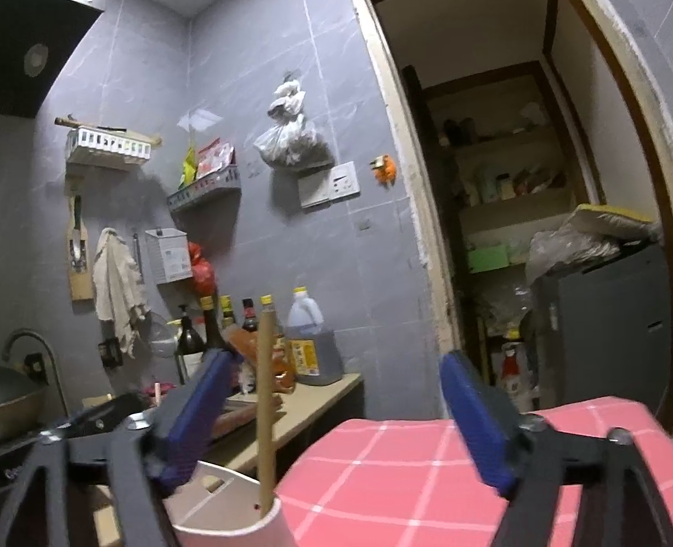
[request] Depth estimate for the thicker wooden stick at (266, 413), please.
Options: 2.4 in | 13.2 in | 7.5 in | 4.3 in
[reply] 7.5 in
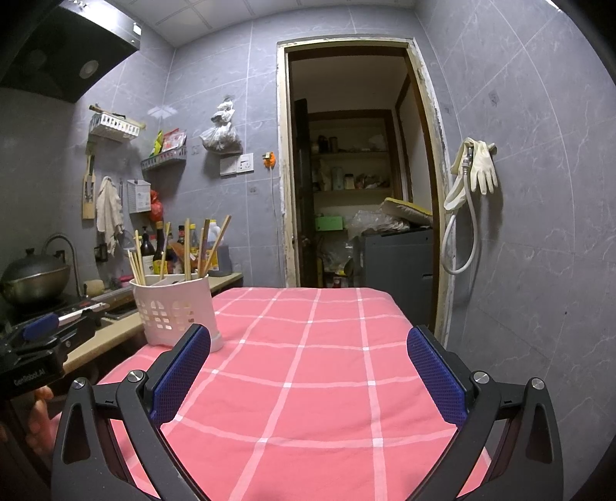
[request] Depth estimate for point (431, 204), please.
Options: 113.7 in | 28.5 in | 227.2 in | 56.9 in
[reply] 56.9 in
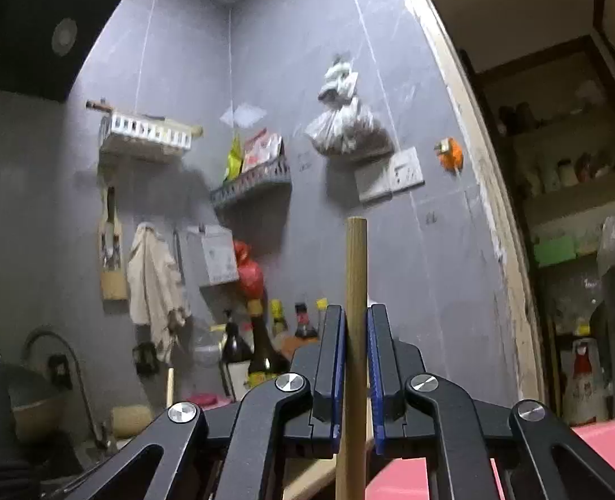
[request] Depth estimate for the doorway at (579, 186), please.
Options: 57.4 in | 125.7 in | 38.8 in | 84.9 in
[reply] 57.4 in
